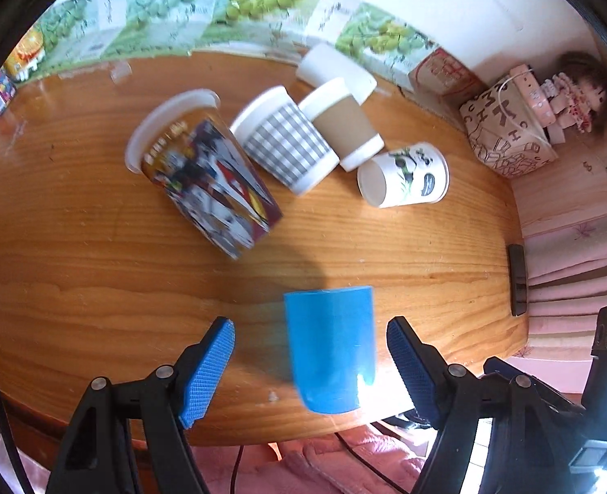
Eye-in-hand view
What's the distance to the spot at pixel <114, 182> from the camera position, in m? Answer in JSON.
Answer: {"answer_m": 0.182}
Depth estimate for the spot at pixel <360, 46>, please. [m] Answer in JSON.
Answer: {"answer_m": 0.319}
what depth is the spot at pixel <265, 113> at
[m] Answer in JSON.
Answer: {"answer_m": 0.176}
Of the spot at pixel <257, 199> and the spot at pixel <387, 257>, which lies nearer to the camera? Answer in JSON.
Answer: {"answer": "spot at pixel <257, 199>"}
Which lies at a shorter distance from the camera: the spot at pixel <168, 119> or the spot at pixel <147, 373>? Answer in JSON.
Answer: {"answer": "spot at pixel <168, 119>"}
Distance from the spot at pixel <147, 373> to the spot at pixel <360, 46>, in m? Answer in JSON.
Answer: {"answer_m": 0.532}
